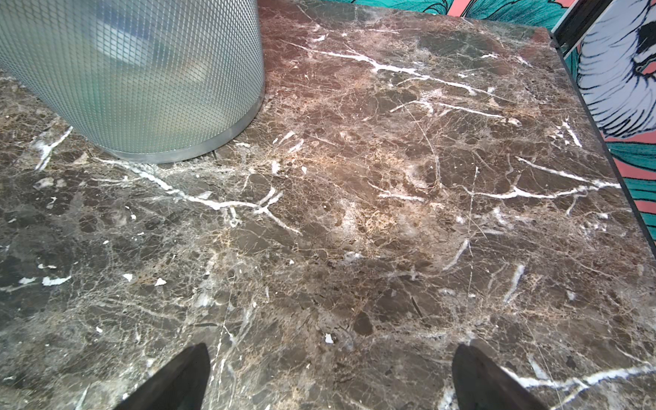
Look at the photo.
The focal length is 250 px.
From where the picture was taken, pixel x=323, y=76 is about 34 cm away.
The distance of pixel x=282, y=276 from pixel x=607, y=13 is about 63 cm.
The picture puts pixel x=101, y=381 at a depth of 18 cm.
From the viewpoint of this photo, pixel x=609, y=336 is 21 cm away.
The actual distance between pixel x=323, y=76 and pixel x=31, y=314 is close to 36 cm.
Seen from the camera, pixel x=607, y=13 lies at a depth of 41 cm.
